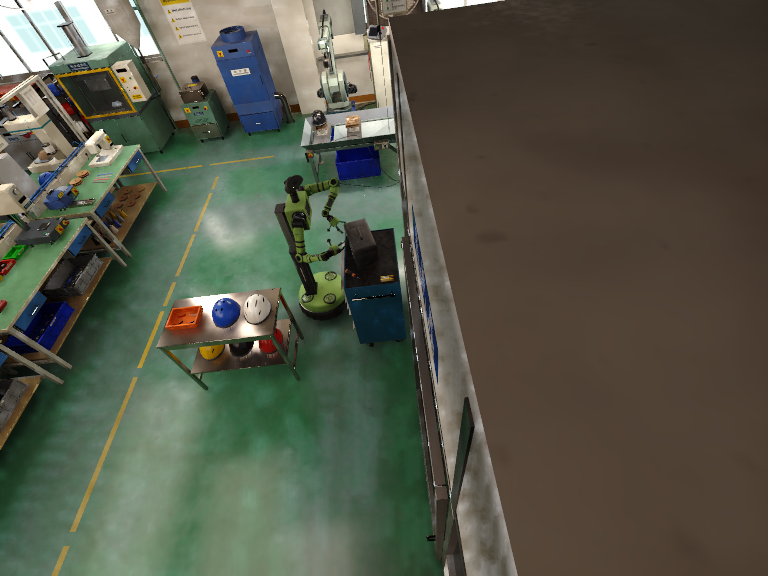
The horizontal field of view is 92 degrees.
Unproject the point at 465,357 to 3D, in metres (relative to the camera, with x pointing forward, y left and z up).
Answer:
(0.486, -0.107, -0.091)

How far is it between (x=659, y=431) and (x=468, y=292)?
0.27 meters

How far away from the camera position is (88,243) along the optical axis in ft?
16.66

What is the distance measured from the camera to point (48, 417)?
3.65 m

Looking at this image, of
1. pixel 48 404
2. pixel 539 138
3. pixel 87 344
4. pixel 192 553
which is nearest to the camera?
pixel 539 138

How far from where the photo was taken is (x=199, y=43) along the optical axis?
21.343 ft

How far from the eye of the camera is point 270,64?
6.82 m

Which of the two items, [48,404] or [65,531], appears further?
[48,404]

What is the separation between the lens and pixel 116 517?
3001 millimetres

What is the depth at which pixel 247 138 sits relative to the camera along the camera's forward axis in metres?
6.99

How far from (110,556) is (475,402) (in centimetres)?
375.6

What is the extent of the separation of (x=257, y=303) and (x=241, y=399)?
112.4 centimetres

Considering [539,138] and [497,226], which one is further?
[539,138]

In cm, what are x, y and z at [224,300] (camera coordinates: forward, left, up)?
(308.4, 132.3, -10.4)

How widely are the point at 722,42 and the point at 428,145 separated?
2.896 feet

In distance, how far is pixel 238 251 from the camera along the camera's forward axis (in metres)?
4.94

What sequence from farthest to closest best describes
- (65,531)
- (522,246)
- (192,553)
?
(65,531) → (192,553) → (522,246)

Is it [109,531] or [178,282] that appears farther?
[178,282]

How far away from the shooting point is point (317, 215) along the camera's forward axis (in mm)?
5253

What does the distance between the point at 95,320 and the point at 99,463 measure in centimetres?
185.2

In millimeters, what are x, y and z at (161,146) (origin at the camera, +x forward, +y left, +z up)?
(6896, 4128, 2625)

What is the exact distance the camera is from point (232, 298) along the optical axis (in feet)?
10.79

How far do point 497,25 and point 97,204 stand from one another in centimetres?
515.5
